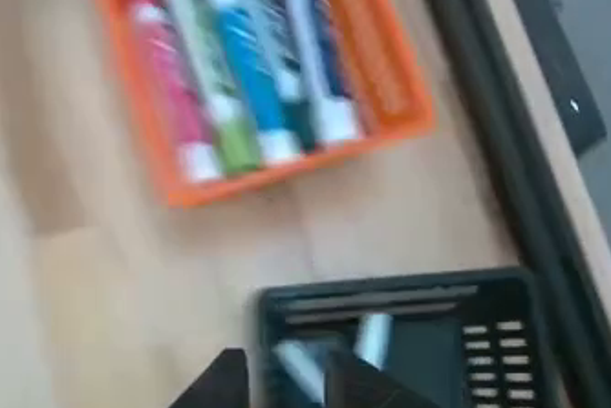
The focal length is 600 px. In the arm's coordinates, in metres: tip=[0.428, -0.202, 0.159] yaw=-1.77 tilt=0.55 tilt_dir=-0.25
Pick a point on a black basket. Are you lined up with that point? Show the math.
Black basket: pixel (487, 394)
Spot straight below the gripper: (239, 373)
Error right in the picture ≈ 0.107 m
Error up in the picture ≈ -0.009 m
Picture right, in the arm's axes = (cos(yaw), sin(yaw)) = (cos(-1.77), sin(-1.77)) = (-0.198, -0.980)
Picture up, in the arm's axes = (-sin(yaw), cos(yaw)) = (0.980, -0.198)
Move = error right × picture right + error up × picture up = 0.107 × (-0.198, -0.980) + (-0.009) × (0.980, -0.198) = (-0.030, -0.103) m
Goal = tip + move = (0.428, -0.202) + (-0.030, -0.103) = (0.398, -0.305) m
Length of the move = √((-0.030)² + (-0.103)²) = 0.107 m
Lined up (within 0.02 m)? 0.107 ≥ 0.02, so no
